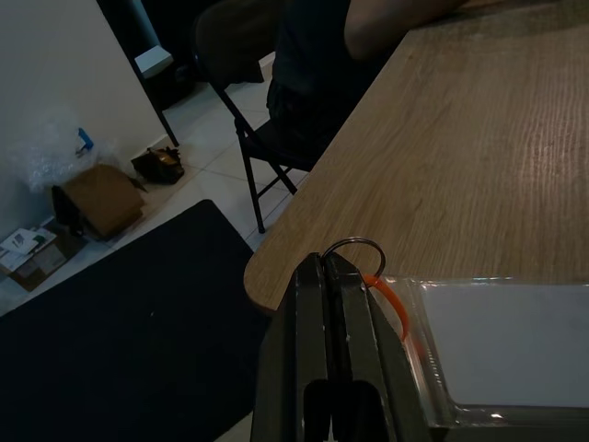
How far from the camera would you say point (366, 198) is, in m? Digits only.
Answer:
0.237
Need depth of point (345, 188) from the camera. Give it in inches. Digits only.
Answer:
9.8
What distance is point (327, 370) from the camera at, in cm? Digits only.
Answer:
6.7
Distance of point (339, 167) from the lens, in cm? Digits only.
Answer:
27.2
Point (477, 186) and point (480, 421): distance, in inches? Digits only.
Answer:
5.6
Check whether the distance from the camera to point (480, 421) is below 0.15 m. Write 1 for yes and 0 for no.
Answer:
1
